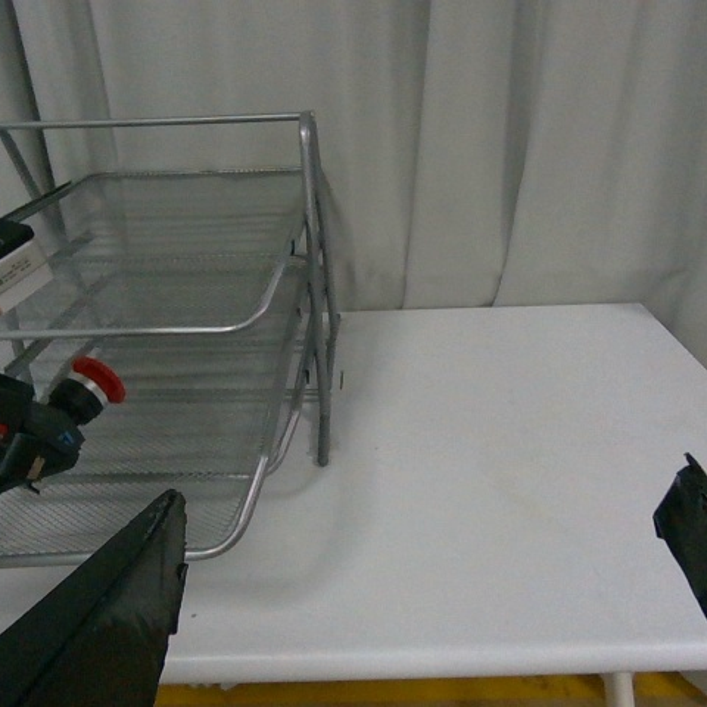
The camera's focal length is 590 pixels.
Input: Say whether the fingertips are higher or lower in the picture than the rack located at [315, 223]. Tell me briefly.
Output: The fingertips are lower in the picture.
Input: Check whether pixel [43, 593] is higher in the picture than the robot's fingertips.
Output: No.
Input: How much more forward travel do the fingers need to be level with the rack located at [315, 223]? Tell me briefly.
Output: 39.0 centimeters from the fingertips.
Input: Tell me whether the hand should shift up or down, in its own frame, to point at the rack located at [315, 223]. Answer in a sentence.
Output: The gripper should go down.
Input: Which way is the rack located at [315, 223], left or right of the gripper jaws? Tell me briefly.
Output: Left, that's it.
